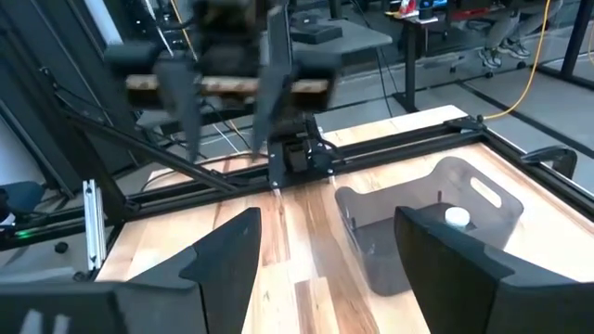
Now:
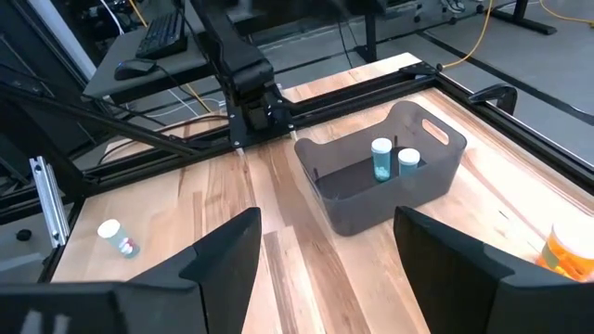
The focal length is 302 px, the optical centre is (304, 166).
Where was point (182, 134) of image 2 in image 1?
[221, 169]
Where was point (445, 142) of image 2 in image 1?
[497, 205]
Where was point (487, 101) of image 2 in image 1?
[542, 162]
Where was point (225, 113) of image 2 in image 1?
[265, 152]
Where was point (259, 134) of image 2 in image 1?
[297, 176]
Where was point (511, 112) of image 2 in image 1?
[570, 177]
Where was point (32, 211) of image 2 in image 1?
[75, 231]
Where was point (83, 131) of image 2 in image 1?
[130, 155]
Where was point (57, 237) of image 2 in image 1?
[94, 259]
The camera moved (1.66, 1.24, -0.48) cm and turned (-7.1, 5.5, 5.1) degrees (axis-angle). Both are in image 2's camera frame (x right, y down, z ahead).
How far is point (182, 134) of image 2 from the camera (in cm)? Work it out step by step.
In image 1: (221, 169)
Lens distortion: small
With the camera's turn undone = (221, 169) rotated by (7.1, -5.5, -5.1) degrees = (187, 140)
Shift in y = 140 - 134 = 6 px, too small to triangulate
Depth by eye: about 65.4 cm
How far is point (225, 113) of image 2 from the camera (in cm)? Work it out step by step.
In image 1: (265, 152)
Lens distortion: small
With the camera's turn undone = (265, 152) rotated by (7.1, -5.5, -5.1) degrees = (232, 118)
Shift in x = 232 - 225 = 7 px, too small to triangulate
Depth by eye: about 68.1 cm
